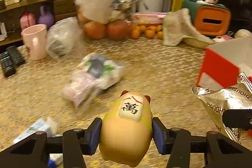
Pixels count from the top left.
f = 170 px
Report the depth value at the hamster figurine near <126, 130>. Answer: ~12.2 centimeters
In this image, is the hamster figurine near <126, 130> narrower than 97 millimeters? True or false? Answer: true
